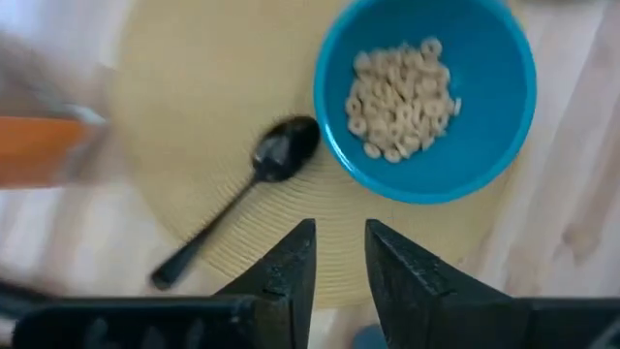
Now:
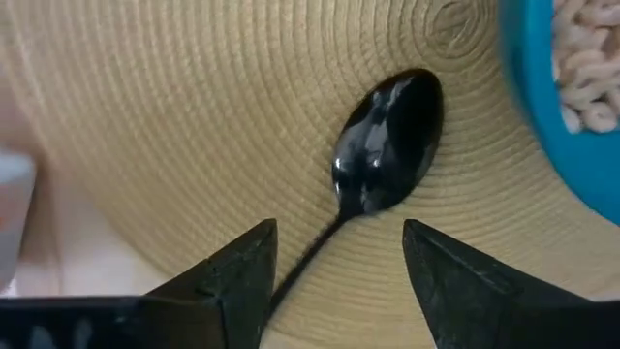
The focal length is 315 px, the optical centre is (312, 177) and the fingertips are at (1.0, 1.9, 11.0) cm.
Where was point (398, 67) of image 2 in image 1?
[297, 113]
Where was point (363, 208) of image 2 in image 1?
[267, 178]
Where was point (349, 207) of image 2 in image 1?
[259, 177]
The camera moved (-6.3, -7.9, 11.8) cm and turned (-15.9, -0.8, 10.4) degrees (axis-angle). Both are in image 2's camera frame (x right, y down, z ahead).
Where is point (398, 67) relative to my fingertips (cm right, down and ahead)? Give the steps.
Match in image 1: (297, 113)
Lens distortion: small
With the camera's turn undone = (297, 113) rotated by (15.9, 0.8, -10.4) degrees = (279, 18)
Parallax in x = 279 − 398 = -119 px
Pixels from centre = 279 − 312 = -33 px
Depth = (focal length × move right − pixels from centre × move ahead) / parallax = (315 × (-6.3) − (-33) × 11.8) / (-119) = (-1984.5 − (-389.4)) / (-119) = -1595.1 / (-119) = 13.4 cm
Right of the camera = (x − centre x) × depth / focal length = (398 − 312) × 13.4 / 315 = 3.7 cm
Down from the camera = (y − centre y) × depth / focal length = (67 − 177) × 13.4 / 315 = -4.7 cm
Offset = (right, down, depth) − fingertips = (3.7, -4.7, 13.4) − (1.0, 1.9, 11.0) = (2.7, -6.6, 2.4) cm
Would closing now pinch that exact spot? no
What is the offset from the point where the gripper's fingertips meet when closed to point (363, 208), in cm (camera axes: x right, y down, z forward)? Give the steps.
Match in image 1: (267, 178)
Lens distortion: small
With the camera's turn undone = (267, 178) rotated by (15.9, 0.8, -10.4) degrees = (263, 97)
Parallax in y = 97 − 208 = -111 px
Pixels from centre = 97 − 177 = -80 px
Depth = (focal length × move down − pixels from centre × move ahead) / parallax = (315 × (-7.9) − (-80) × 11.8) / (-111) = (-2488.5 − (-944)) / (-111) = -1544.5 / (-111) = 13.9 cm
Right of the camera = (x − centre x) × depth / focal length = (363 − 312) × 13.9 / 315 = 2.3 cm
Down from the camera = (y − centre y) × depth / focal length = (208 − 177) × 13.9 / 315 = 1.4 cm
Offset = (right, down, depth) − fingertips = (2.3, 1.4, 13.9) − (1.0, 1.9, 11.0) = (1.3, -0.5, 2.9) cm
Would closing now pinch that exact spot? no
